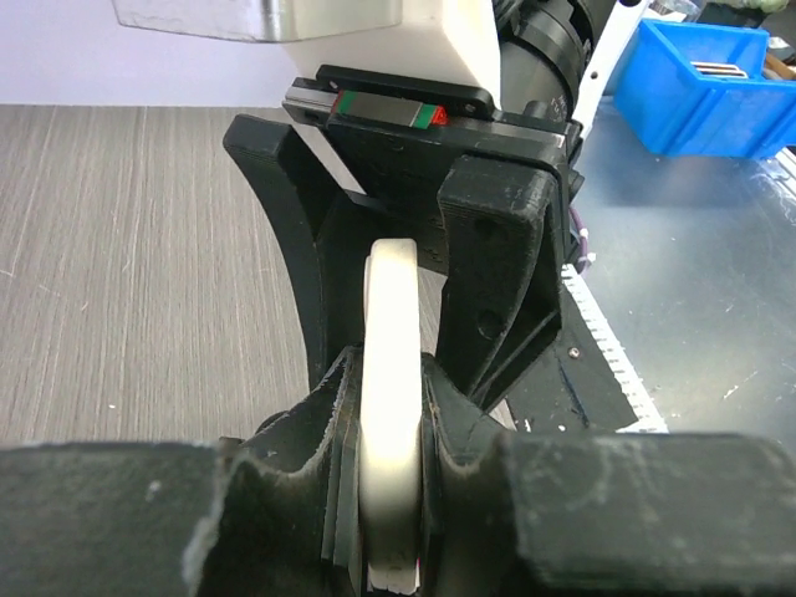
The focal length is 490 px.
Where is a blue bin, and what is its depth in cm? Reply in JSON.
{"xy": [680, 111], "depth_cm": 59.5}
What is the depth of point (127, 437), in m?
0.328
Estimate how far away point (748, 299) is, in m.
0.508
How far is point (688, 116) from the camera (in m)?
0.596
